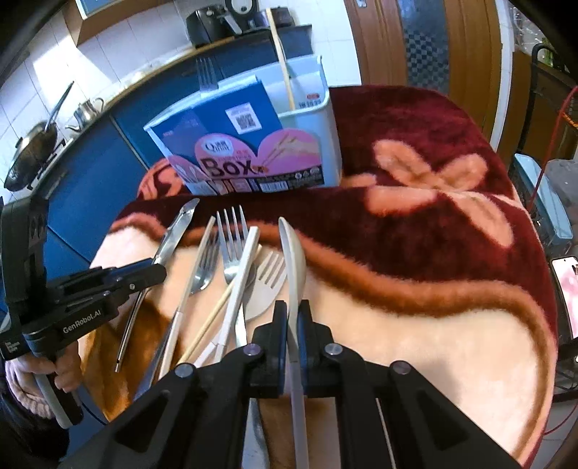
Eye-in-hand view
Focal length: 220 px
Measured from the camera, pixel (279, 66) is 15.3 centimetres away.
The camera depth at the box at (318, 119) is 14.7 centimetres.
Of the white-handled fork at (231, 269) and pixel (173, 161), the one nearer the lens is the white-handled fork at (231, 269).
From the camera's viewpoint, the farther of the grey plastic spoon at (294, 248) and the grey plastic fork at (265, 284) is the grey plastic fork.
The picture puts pixel (202, 135) at a depth of 15.4 centimetres.
